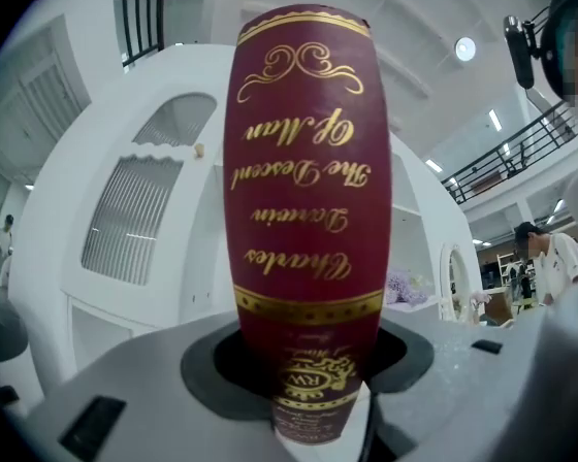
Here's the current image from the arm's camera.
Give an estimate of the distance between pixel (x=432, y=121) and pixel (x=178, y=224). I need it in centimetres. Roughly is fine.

Approximately 597 centimetres.

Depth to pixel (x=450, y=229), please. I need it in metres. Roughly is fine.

Approximately 0.98 metres.

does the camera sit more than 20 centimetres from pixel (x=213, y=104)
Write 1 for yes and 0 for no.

1

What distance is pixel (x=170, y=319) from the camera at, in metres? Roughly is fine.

Approximately 0.19 metres.

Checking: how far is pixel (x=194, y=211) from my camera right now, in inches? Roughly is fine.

Approximately 10 inches.

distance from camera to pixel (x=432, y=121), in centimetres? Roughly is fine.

Approximately 284 centimetres.

